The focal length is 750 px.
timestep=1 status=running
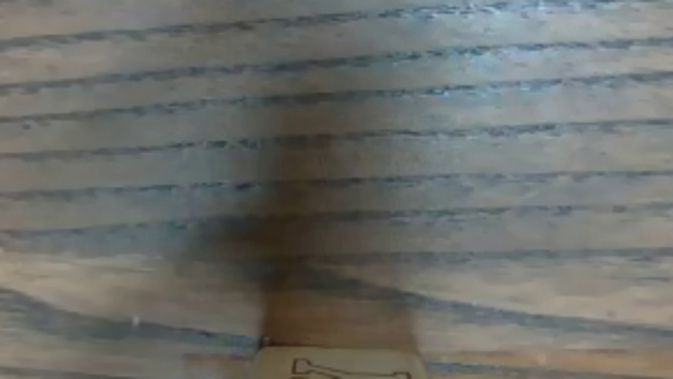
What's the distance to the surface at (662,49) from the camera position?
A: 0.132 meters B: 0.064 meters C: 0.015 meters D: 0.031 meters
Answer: A
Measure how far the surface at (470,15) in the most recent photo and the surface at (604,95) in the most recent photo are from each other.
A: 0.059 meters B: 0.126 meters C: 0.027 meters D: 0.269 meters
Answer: C
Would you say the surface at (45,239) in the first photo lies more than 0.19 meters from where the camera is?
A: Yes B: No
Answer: B
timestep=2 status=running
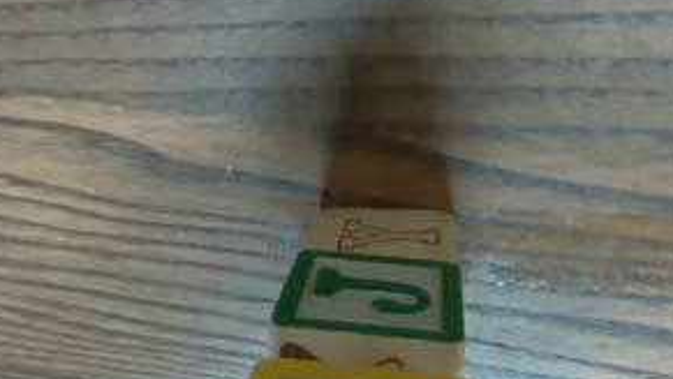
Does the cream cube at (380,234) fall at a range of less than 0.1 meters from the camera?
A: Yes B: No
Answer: B
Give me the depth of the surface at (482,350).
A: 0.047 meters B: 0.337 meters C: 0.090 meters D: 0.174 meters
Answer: D
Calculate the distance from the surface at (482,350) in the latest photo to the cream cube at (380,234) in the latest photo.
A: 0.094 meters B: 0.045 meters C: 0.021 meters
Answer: B
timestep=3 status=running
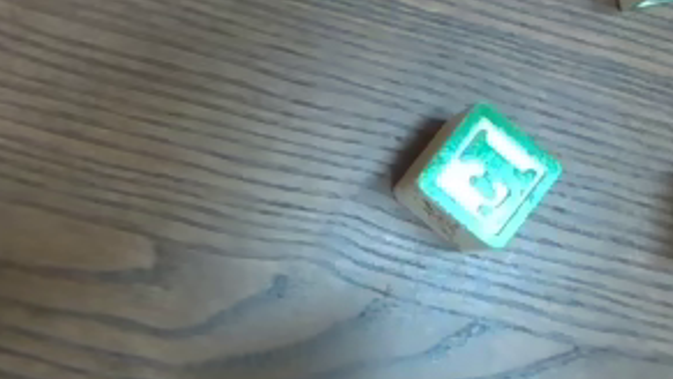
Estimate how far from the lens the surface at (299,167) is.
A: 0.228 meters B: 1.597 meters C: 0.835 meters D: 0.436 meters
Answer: A
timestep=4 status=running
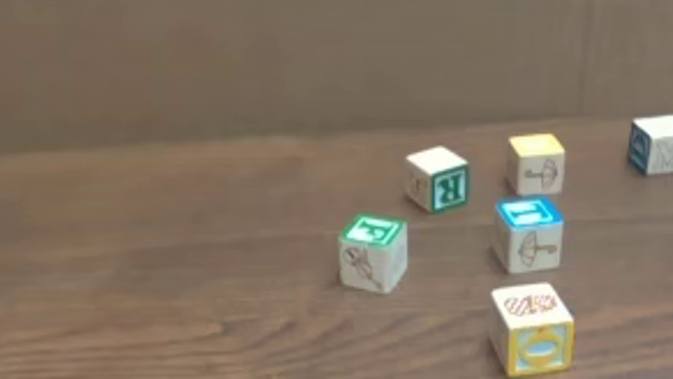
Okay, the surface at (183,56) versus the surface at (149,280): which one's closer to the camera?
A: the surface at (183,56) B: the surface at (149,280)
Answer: B
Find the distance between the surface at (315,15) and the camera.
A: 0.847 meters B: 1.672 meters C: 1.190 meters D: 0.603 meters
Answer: D
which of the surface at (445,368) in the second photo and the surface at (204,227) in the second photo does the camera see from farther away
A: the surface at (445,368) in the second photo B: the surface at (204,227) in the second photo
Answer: B
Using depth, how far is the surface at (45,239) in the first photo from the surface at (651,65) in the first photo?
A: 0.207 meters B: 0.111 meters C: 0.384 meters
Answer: B
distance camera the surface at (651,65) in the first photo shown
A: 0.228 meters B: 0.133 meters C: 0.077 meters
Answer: B
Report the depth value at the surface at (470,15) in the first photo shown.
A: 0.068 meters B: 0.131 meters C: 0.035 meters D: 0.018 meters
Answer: B
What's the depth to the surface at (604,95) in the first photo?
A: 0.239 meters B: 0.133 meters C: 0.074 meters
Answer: B
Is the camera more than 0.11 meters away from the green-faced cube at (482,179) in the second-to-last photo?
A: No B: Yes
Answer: B
